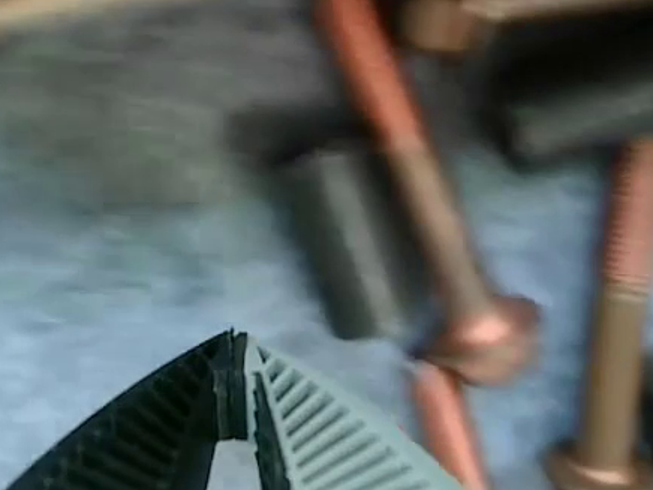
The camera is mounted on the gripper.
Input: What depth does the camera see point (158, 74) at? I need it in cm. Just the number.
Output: 11.1
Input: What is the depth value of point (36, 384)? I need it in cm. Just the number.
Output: 12.9
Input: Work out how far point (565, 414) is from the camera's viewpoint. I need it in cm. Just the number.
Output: 13.7
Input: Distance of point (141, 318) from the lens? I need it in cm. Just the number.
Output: 12.5
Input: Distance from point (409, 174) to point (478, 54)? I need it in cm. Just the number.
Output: 2.3
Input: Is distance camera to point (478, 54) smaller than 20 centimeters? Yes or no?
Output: yes
